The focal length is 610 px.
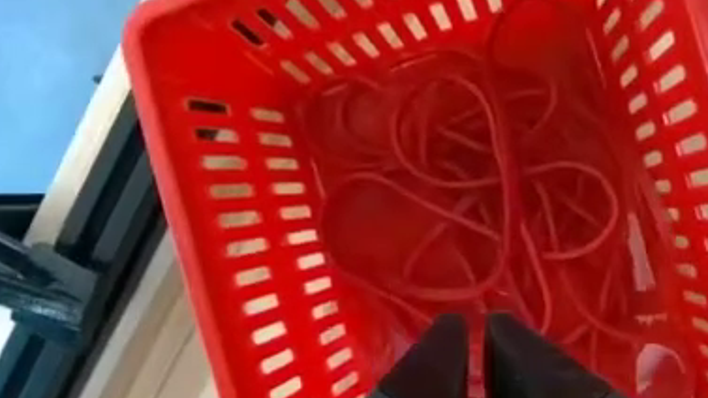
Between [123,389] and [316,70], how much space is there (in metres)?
0.13

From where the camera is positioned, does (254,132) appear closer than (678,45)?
No

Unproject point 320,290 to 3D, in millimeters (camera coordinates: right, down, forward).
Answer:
(-9, 25, 171)

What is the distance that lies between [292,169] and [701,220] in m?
0.11

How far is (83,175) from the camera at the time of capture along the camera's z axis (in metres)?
0.20

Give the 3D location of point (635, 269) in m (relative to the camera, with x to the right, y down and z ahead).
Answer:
(0.074, 0.018, 0.152)

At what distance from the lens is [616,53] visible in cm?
14.6

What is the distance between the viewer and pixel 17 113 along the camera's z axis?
1218 millimetres

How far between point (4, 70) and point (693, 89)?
53.17 inches

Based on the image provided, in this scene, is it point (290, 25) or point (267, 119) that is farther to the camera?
point (267, 119)

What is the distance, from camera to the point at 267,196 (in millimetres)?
162

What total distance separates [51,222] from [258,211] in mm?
85

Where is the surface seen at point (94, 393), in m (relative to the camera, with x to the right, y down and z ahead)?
(-0.085, 0.064, 0.207)

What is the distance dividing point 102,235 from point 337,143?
75mm

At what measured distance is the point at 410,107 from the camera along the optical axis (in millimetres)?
172

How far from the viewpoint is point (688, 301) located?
0.14m

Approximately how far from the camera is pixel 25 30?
4.005 ft

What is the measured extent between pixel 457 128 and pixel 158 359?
123 mm

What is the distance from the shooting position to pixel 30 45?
121.6 centimetres

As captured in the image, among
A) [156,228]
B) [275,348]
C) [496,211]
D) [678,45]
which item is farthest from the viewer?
[156,228]

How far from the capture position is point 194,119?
0.14 metres

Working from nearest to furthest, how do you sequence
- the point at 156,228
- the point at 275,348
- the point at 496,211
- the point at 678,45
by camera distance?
the point at 678,45, the point at 275,348, the point at 496,211, the point at 156,228

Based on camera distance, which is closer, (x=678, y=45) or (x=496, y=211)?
(x=678, y=45)
